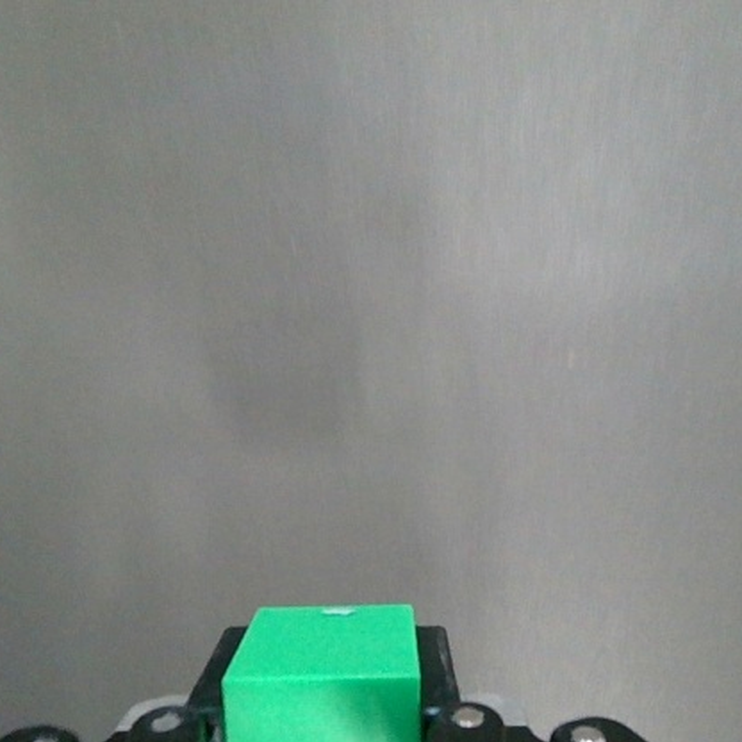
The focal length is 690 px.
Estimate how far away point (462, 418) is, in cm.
24.2
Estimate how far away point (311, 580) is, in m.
0.25
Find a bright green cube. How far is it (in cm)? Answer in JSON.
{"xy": [321, 678], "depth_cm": 12.3}
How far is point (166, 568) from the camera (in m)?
0.26
